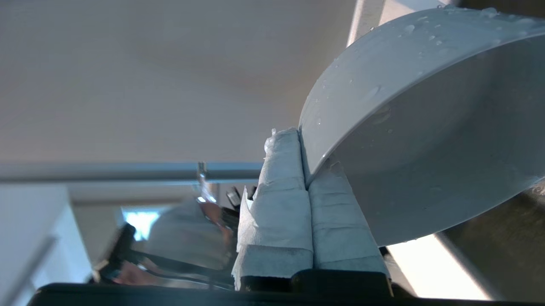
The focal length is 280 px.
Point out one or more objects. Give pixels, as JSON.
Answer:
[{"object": "wet bowl", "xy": [425, 140]}]

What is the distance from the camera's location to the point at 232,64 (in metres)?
0.526

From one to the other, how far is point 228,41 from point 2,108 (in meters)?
0.411

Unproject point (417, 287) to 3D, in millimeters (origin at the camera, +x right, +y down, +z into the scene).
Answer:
(206, 191, 391)

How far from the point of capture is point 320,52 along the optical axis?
1.818 ft

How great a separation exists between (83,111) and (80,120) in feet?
0.061

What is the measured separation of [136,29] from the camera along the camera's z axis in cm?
45.8

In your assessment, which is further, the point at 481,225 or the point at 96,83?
the point at 96,83

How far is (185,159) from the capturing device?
61.2 cm

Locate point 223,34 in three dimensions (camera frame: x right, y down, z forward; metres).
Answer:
(-0.092, -0.217, 0.494)

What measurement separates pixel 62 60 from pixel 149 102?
14.8 centimetres

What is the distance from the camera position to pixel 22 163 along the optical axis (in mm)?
534

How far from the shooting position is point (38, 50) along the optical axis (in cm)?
44.4

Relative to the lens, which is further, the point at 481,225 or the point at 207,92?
the point at 207,92

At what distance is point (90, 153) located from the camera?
0.556m

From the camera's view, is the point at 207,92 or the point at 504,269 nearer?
the point at 504,269

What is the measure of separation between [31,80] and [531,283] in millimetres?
770

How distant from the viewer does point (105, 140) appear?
547 mm
